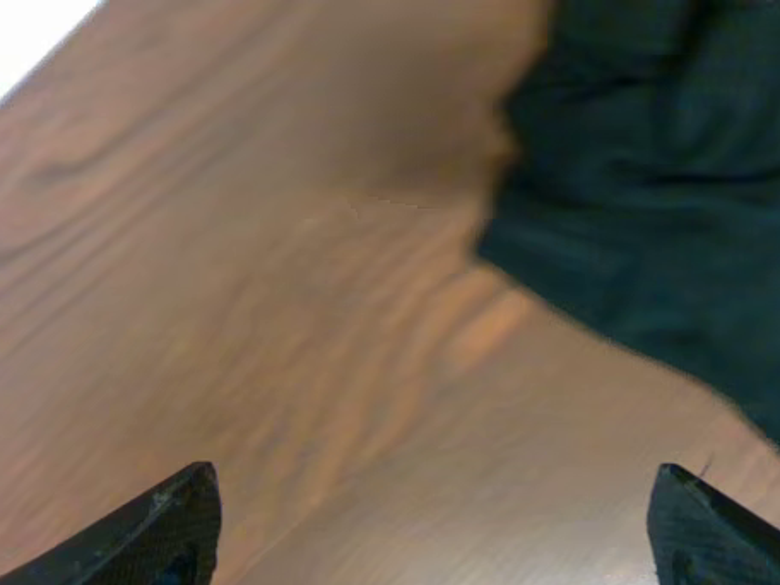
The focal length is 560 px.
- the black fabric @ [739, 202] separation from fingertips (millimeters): 244
